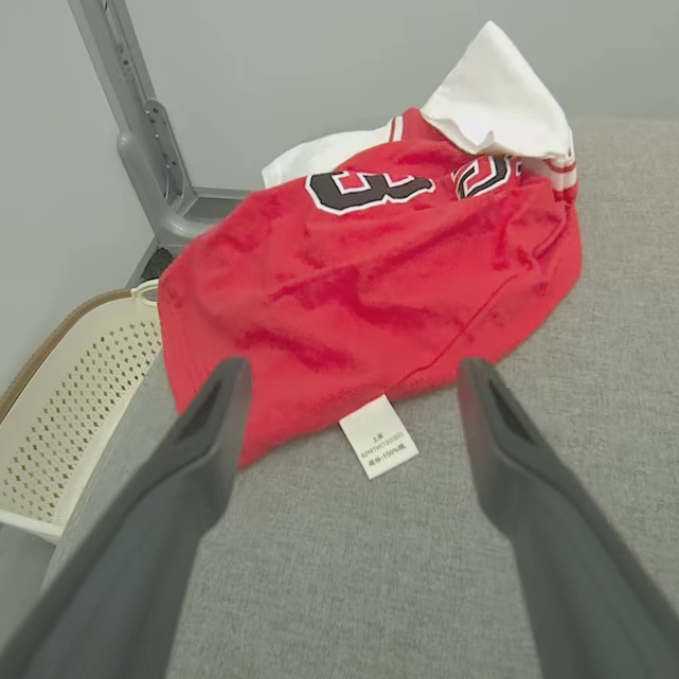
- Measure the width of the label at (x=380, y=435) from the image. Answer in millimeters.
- ~26 millimeters
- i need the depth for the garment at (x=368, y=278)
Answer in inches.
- ~10.4 inches
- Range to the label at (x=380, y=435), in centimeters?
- ~24.0 centimeters
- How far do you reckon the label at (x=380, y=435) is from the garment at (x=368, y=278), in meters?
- ~0.081 meters
